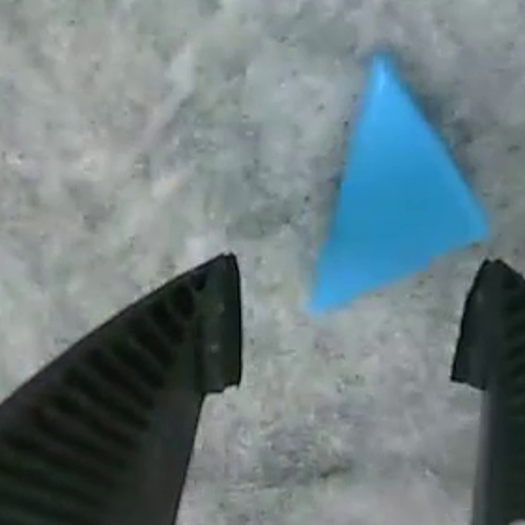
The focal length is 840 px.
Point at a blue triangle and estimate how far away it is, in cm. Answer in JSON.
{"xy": [395, 197], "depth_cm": 13.7}
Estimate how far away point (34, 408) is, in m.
0.093
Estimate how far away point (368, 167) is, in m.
0.135
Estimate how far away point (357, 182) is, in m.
0.137
